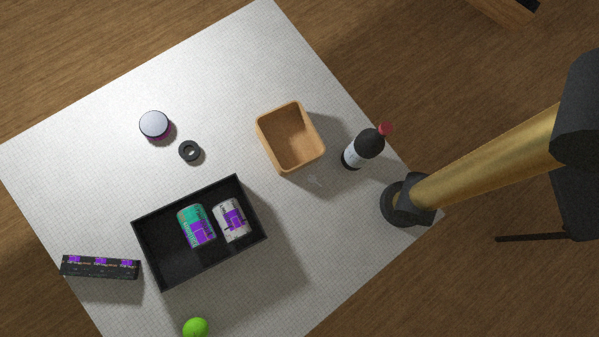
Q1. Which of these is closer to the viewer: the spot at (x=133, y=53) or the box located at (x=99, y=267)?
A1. box located at (x=99, y=267)

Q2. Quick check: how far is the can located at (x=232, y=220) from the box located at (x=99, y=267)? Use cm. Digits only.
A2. 35.9

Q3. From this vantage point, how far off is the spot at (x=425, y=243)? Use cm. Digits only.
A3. 176.8

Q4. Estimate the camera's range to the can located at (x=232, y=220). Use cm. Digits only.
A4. 99.4

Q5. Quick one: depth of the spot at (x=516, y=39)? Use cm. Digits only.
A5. 210.4

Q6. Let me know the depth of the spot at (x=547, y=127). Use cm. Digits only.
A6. 49.0

